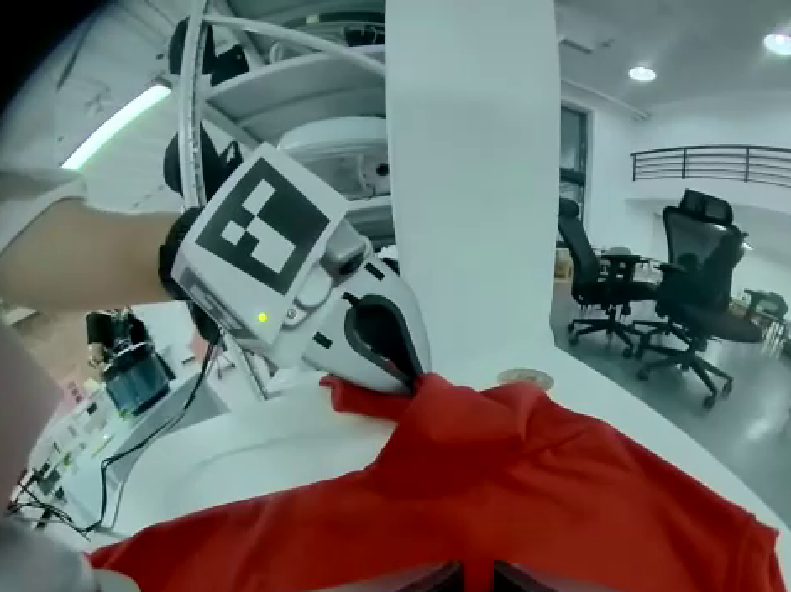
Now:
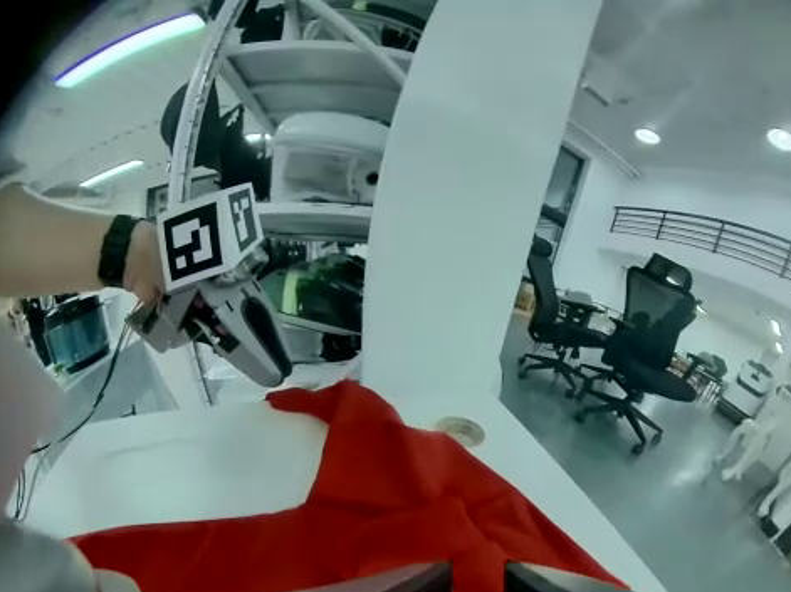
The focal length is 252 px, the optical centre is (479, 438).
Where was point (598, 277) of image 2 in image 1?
[632, 230]
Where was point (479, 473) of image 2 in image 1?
[558, 413]
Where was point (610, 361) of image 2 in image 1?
[664, 311]
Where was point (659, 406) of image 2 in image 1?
[724, 353]
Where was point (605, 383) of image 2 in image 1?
[663, 336]
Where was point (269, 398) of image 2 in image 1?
[328, 383]
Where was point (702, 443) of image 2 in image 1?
[775, 389]
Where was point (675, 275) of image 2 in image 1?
[714, 209]
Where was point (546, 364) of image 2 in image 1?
[597, 326]
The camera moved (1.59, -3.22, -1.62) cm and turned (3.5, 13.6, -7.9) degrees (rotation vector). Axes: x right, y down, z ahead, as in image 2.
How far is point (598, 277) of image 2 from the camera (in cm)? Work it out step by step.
Same point in image 1: (632, 230)
Lens distortion: too large to triangulate
Depth by eye ≈ 519.1 cm
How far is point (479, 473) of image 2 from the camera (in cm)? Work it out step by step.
Same point in image 1: (558, 413)
Lens distortion: small
With the camera's turn undone = (558, 413) rotated by (-3.5, -13.6, 7.9) degrees = (497, 436)
Disparity in y = 436 − 473 = -37 px
Pixels from centre = 436 − 438 = -2 px
Depth = (focal length × move down − pixels from centre × move ahead) ÷ disparity = (252 × (-3.22) − (-2) × (-1.62)) ÷ (-37) = (-811.44 − 3.24) ÷ (-37) = -814.68 ÷ (-37) = 22.0 cm
